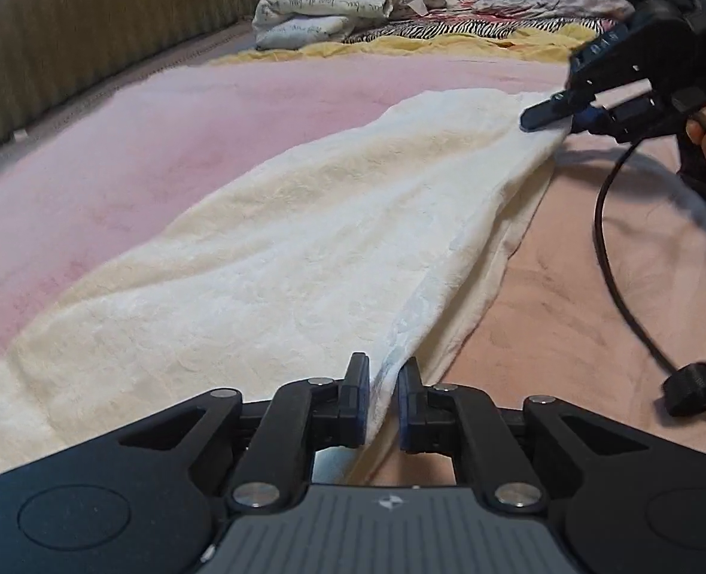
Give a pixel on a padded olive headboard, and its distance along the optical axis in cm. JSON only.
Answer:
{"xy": [54, 15], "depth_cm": 110.2}

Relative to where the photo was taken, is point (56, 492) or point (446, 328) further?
point (446, 328)

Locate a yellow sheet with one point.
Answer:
(334, 49)

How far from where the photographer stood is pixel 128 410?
0.586ft

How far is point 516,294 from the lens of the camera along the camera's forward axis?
0.657 ft

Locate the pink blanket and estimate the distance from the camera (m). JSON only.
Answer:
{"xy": [125, 140], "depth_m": 0.509}

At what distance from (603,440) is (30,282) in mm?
387

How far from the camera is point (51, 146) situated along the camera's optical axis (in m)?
0.614

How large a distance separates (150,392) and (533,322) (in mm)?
175

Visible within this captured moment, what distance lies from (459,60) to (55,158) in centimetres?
60.1

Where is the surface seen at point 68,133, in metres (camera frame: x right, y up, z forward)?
(-0.521, 0.265, 0.655)

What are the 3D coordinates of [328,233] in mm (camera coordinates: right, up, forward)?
(-14, 29, 242)

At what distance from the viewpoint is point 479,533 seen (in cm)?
5.5

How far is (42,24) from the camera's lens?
107.6cm

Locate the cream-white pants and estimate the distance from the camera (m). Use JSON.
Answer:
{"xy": [287, 248], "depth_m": 0.239}

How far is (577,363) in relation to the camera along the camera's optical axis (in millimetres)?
171

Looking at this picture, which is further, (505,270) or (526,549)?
(505,270)

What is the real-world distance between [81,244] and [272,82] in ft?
1.203

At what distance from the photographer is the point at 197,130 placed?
1.550 feet

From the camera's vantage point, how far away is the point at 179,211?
0.330 meters

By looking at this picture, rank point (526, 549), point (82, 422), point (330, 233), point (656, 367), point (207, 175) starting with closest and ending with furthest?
1. point (526, 549)
2. point (656, 367)
3. point (82, 422)
4. point (330, 233)
5. point (207, 175)

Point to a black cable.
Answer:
(602, 246)
